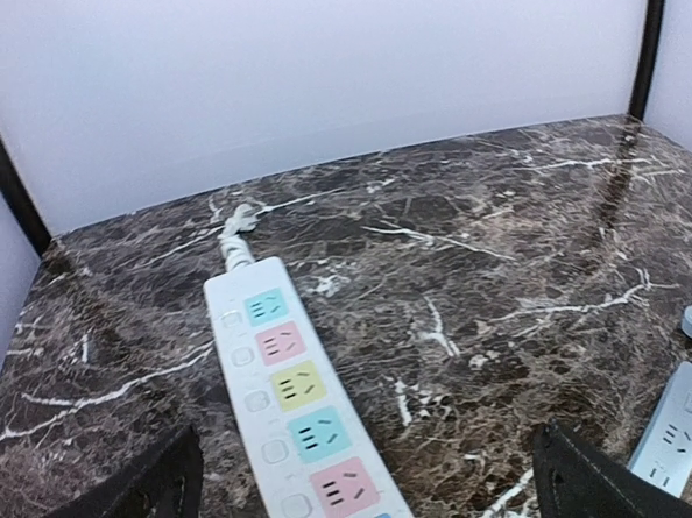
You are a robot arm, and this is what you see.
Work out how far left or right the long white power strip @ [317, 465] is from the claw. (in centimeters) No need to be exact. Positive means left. +3
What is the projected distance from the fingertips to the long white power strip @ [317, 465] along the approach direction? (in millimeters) 83
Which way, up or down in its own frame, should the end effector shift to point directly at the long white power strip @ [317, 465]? down
